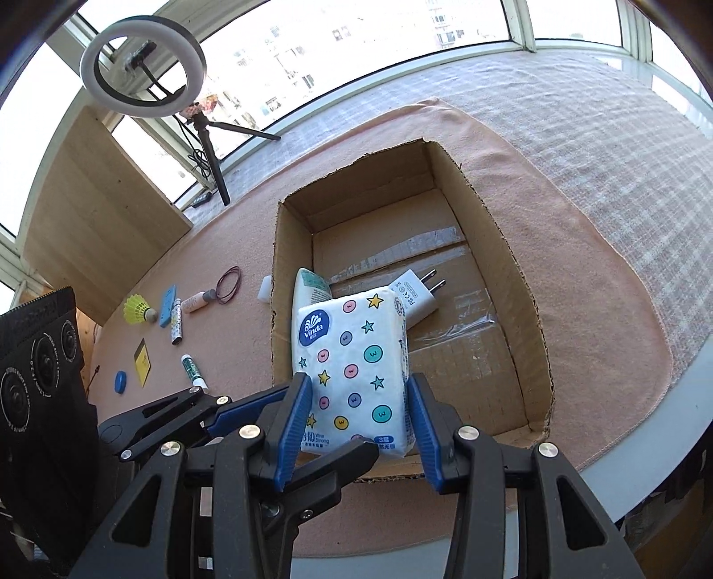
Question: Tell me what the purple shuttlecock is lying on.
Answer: The shuttlecock is yellow, not purple, and it lies on a pinkish cloth.

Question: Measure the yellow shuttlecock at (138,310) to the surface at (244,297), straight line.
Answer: 28.2 centimeters

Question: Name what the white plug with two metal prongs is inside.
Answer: The open cardboard box

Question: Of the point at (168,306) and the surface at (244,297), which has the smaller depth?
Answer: The surface at (244,297)

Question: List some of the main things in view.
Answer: Cardboard box, tissue pack, charger plug, ring light, shuttlecock, small tubes, gripper

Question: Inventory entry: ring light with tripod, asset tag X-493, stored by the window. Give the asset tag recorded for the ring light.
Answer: X-493

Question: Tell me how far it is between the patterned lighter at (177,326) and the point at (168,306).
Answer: 7.4 centimeters

